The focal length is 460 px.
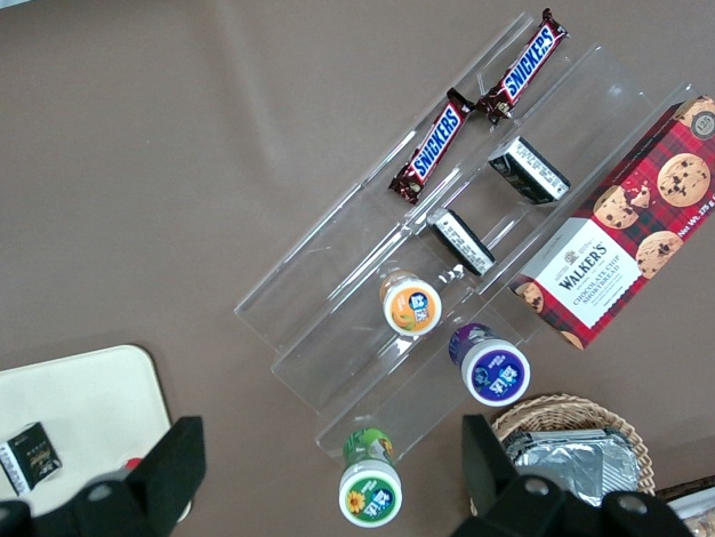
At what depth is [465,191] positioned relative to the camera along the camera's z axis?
57.3 centimetres

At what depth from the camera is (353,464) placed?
1.366ft

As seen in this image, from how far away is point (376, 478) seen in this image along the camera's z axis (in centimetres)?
39.9

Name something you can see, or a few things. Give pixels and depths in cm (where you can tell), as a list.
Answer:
- clear tiered stand (451,279)
- foil container (573,461): 52.8 cm
- tray (80,398)
- wicker basket (540,413): 56.5 cm
- black box (26,458)

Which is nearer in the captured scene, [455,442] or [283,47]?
[283,47]

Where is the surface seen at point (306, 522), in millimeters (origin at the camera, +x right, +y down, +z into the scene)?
(-68, 341, 617)

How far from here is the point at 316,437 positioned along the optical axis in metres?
0.589

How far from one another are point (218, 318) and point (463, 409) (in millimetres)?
344

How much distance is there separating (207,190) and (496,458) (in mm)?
529

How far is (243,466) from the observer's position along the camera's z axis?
609mm

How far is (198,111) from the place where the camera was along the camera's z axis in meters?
0.561

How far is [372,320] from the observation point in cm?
58.3

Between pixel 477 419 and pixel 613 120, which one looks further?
pixel 613 120

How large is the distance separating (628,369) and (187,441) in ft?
2.081

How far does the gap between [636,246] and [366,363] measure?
0.334m

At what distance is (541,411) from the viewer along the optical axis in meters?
0.565

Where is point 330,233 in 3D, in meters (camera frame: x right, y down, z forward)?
(-0.034, -0.044, 0.573)
